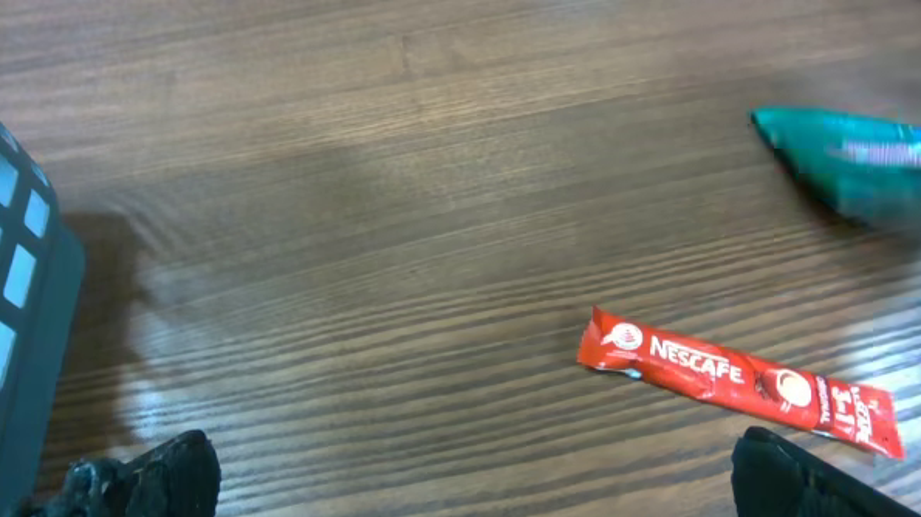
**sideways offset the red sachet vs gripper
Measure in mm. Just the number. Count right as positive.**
+116

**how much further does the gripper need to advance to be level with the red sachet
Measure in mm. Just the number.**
129

